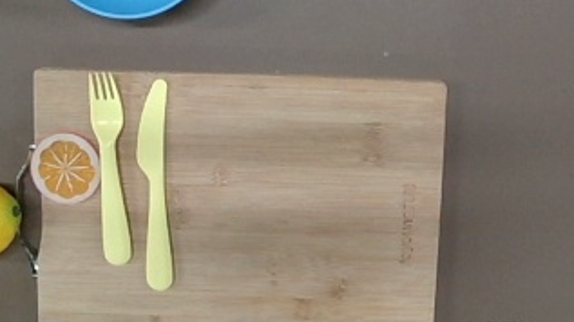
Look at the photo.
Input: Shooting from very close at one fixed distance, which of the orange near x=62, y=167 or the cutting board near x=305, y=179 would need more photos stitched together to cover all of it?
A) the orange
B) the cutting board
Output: B
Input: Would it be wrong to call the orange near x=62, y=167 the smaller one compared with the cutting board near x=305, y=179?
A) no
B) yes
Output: A
